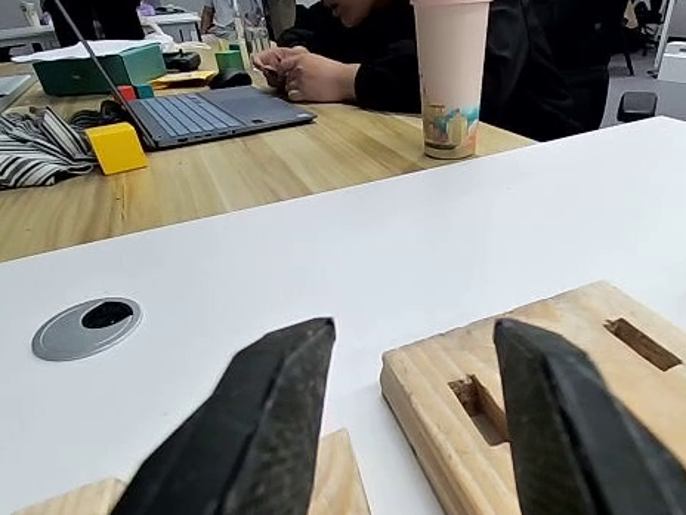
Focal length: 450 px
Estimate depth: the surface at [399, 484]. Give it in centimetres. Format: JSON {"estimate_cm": 17.9}
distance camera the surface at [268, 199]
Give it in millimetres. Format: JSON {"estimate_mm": 460}
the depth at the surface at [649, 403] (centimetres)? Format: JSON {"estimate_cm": 16.4}
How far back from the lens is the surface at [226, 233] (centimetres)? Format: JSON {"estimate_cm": 39.4}
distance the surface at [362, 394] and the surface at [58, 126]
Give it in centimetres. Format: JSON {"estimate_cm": 56.5}
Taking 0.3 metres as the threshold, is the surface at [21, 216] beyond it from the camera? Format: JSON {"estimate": true}
